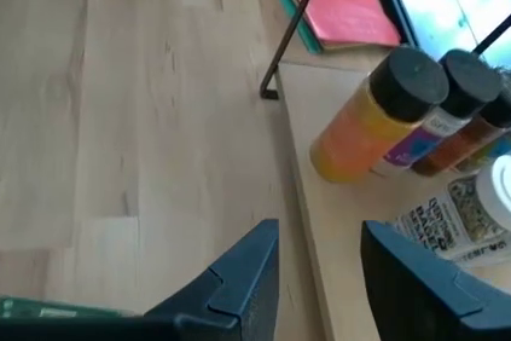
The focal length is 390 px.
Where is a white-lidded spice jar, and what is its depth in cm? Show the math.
Position in the image: (492, 204)
Opposite edges: (456, 180), (488, 243)
Size in pixels = √((488 - 456)² + (243 - 180)²) = 71 px
Physical size ≈ 4.1 cm
Depth = focal length × physical size / size in pixels = 390 × 4.1 / 71 = 22.5 cm
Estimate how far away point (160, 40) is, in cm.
37.3
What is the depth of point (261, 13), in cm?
44.2
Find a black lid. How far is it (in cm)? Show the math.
Position in the image: (408, 82)
Opposite edges: (383, 109), (432, 60)
Size in pixels = √((432 - 383)² + (109 - 60)²) = 69 px
Physical size ≈ 4.4 cm
Depth = focal length × physical size / size in pixels = 390 × 4.4 / 69 = 24.9 cm
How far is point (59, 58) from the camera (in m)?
0.33
